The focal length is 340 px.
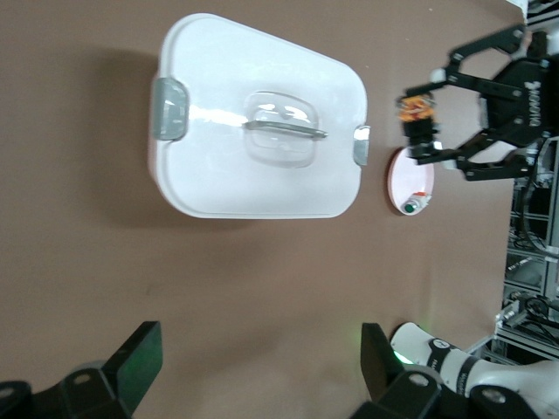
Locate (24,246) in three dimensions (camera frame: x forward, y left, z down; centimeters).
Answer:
(43.2, 33.3, 4.3)

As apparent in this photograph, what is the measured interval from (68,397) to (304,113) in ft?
1.441

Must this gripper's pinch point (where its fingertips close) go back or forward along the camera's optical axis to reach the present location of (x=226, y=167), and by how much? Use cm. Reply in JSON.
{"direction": "forward", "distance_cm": 25.2}

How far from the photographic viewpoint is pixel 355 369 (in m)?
0.861

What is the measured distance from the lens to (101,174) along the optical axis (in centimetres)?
47.3

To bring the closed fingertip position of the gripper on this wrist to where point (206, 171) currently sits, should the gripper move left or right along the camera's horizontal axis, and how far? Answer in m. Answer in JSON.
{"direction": "left", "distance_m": 0.079}

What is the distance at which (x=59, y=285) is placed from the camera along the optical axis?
18.08 inches

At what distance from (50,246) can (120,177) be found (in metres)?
0.129

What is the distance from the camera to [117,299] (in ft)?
1.658

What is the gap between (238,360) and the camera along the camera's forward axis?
0.647 metres

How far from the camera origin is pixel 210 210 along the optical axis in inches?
16.14

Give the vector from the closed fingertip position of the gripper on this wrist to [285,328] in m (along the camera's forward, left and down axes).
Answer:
(0.540, -0.016, 0.179)

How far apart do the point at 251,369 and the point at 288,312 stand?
133mm

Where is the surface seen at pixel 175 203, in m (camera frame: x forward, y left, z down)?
(0.389, 0.122, -0.011)

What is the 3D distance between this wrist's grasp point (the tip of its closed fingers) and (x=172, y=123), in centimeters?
28.2

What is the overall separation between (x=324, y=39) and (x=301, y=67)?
0.259m

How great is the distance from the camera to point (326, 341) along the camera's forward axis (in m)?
0.784

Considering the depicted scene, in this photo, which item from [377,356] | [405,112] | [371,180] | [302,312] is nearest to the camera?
[377,356]

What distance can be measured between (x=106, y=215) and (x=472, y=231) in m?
1.111

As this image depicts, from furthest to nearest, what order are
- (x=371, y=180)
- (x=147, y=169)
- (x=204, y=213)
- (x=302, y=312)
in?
(x=371, y=180) > (x=302, y=312) > (x=147, y=169) > (x=204, y=213)

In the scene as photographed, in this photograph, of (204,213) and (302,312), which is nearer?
(204,213)

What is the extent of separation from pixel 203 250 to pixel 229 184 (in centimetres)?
19.7

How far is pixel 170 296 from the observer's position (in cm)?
55.3

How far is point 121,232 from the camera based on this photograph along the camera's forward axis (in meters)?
0.498

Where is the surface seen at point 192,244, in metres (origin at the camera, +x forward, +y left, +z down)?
(0.564, 0.149, 0.053)

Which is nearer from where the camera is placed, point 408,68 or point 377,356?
point 377,356

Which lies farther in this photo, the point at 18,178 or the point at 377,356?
the point at 18,178
